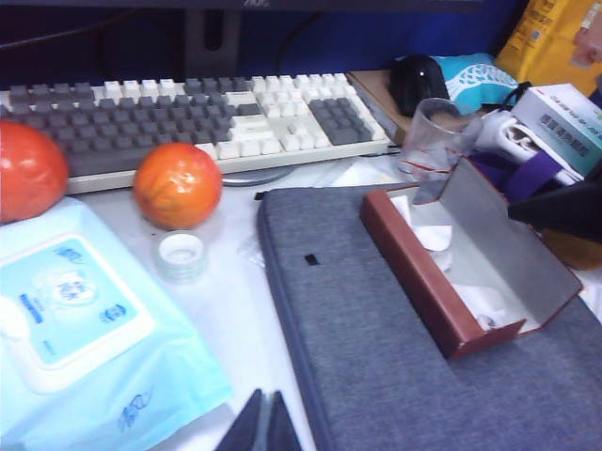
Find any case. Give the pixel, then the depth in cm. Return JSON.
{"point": [441, 290], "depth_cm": 33.1}

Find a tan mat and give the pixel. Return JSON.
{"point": null}

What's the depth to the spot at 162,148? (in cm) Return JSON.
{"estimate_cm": 36.6}

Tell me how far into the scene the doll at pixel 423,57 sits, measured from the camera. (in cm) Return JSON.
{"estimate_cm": null}

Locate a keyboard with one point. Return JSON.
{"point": [187, 117]}

